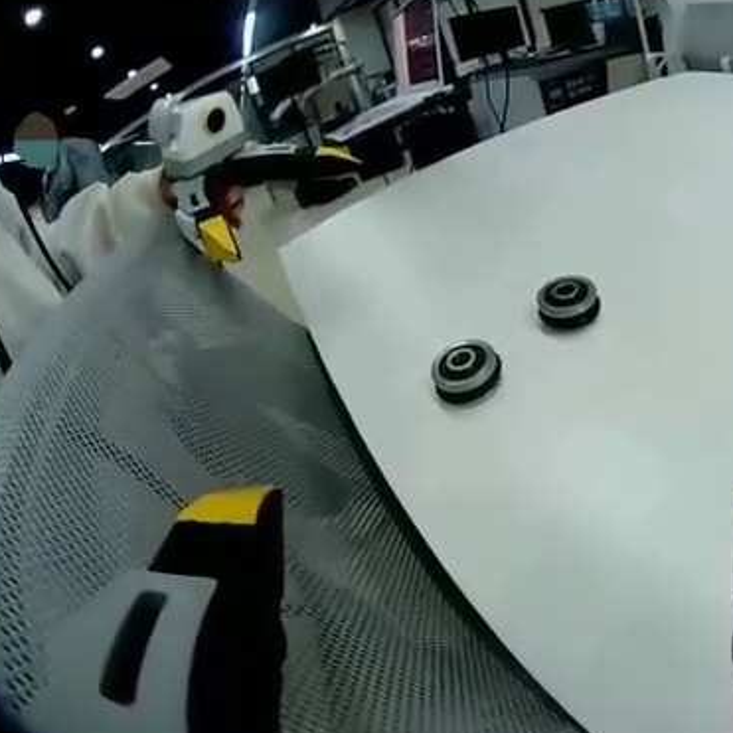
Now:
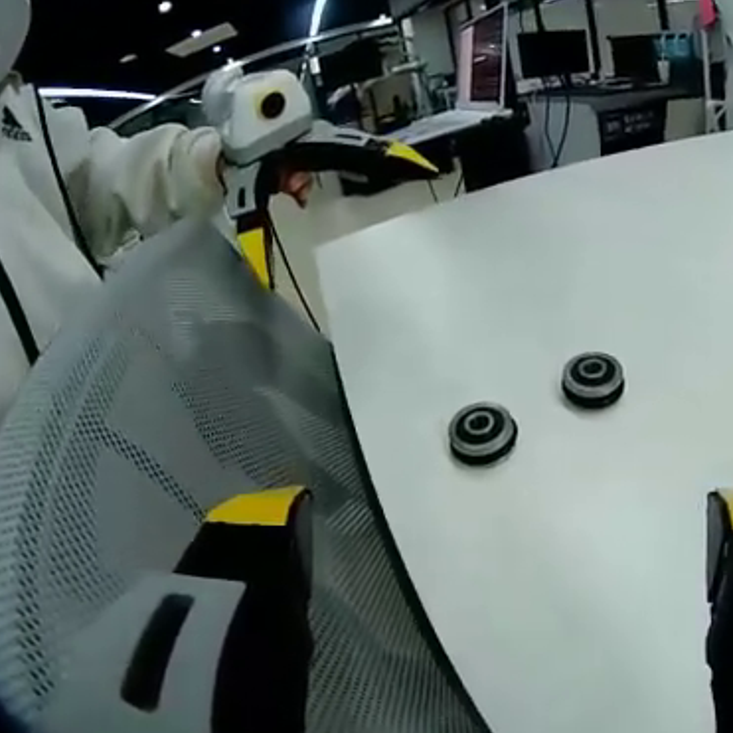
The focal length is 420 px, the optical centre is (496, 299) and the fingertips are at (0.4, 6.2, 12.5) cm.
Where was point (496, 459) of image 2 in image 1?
[482, 394]
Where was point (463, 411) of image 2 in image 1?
[444, 351]
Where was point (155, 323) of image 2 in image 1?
[125, 323]
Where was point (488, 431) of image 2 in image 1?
[471, 366]
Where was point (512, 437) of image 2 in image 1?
[496, 370]
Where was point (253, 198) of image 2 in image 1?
[205, 198]
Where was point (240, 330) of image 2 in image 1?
[209, 323]
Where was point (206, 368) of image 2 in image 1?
[178, 364]
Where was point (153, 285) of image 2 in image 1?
[121, 287]
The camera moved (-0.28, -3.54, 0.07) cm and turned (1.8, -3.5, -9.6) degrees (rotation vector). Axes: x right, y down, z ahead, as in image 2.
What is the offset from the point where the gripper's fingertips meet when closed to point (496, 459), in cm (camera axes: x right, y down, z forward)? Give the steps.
In image 1: (482, 394)
Lens distortion: too large to triangulate
Depth by eye ~ 24.5 cm
Right of the camera ~ 0.0 cm
Down from the camera ~ 9.8 cm
From the fingertips = (right, down, depth) - fingertips = (0.0, 9.8, 24.5) - (0.4, 6.2, 12.5) = (-0.4, 3.6, 12.0) cm
Between the fingers? no
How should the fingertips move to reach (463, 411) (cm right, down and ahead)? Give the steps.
In image 1: (444, 351)
Lens distortion: small
Without the rotation = (444, 351) rotated by (-1.8, 3.5, 9.6) degrees = (461, 357)
Parallax in y = 357 - 411 = -54 px
Pixels from centre = 357 - 299 = 58 px
Depth = (focal length * move down - pixels from centre * move ahead) / parallax = (420 * (-3.54) - 58 * 0.07) / (-54) = (-1486.8 - 4.06) / (-54) = -1490.86 / (-54) = 27.6 cm
Right of the camera ~ -2.2 cm
Down from the camera ~ 7.6 cm
From the fingertips = (right, down, depth) - fingertips = (-2.2, 7.6, 27.6) - (0.4, 6.2, 12.5) = (-2.6, 1.4, 15.1) cm
Between the fingers? no
